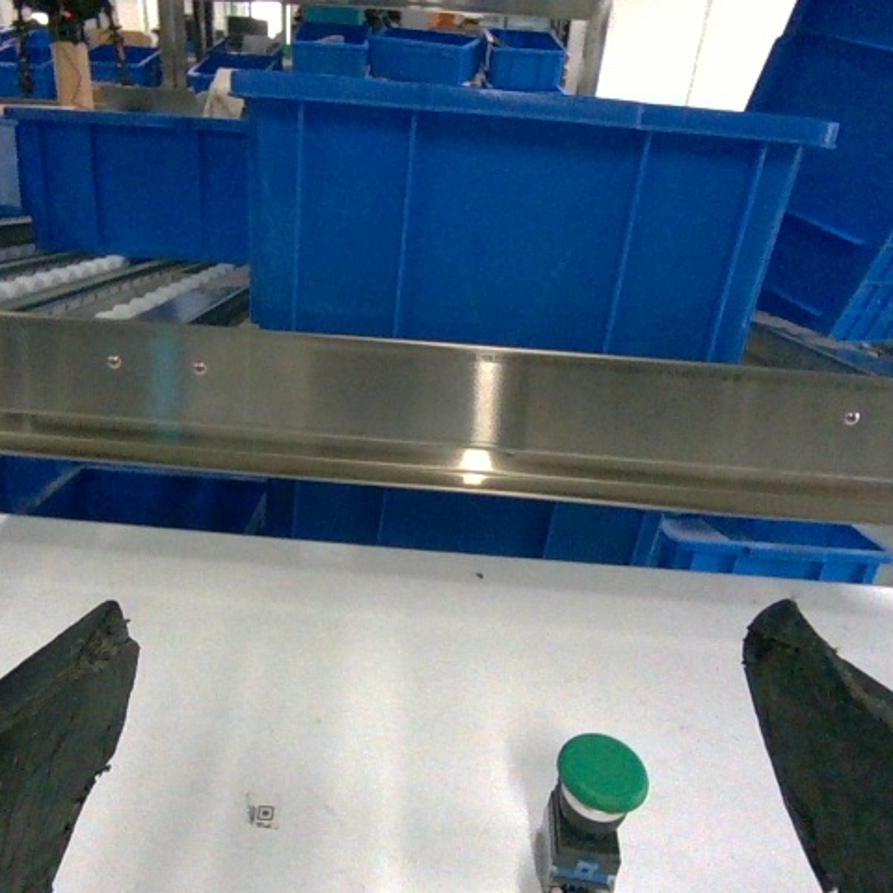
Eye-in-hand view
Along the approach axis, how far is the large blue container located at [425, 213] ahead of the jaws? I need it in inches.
15.3

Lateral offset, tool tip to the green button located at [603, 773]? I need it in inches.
right: 3.4

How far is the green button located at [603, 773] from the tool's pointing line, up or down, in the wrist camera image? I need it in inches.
down: 7.9

